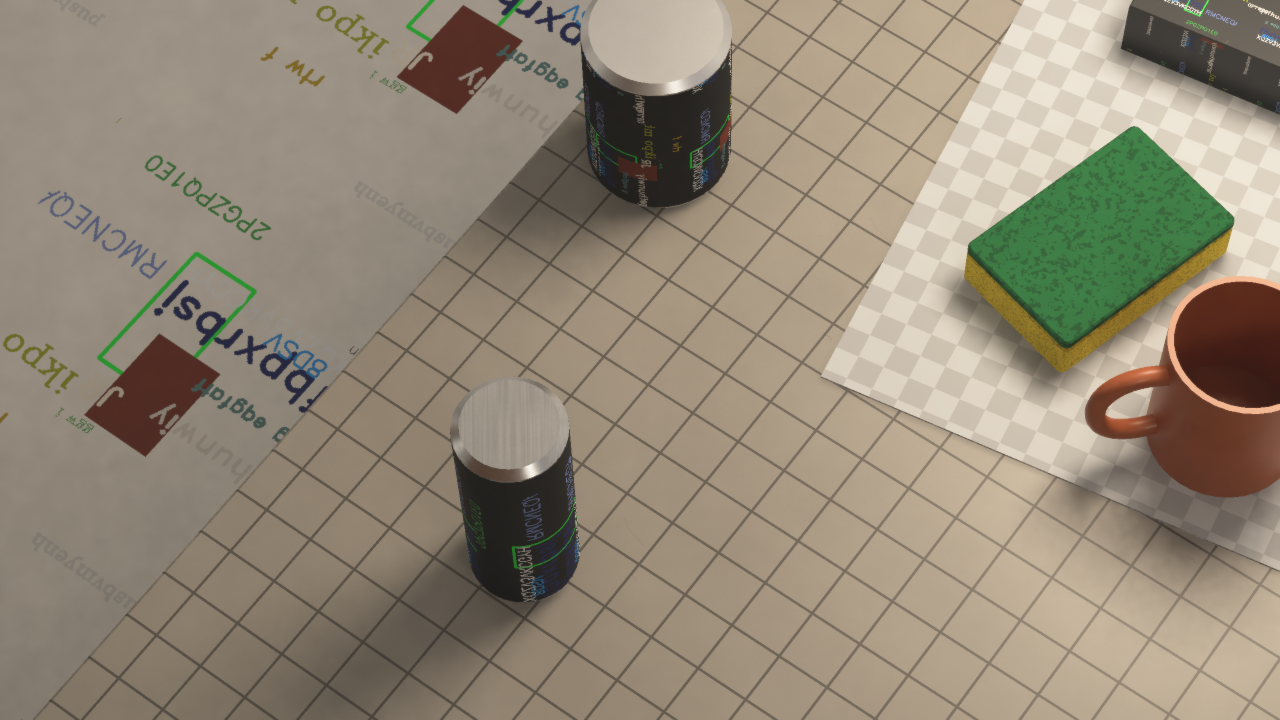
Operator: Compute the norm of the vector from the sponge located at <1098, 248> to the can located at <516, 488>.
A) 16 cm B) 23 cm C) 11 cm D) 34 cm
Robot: D
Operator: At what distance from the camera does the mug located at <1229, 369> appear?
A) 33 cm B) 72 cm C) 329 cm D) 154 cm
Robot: D
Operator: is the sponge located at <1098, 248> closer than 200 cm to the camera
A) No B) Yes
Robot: B
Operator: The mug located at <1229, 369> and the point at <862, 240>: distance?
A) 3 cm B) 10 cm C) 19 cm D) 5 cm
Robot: C
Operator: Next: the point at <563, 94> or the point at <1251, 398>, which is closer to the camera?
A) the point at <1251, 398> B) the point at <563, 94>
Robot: A
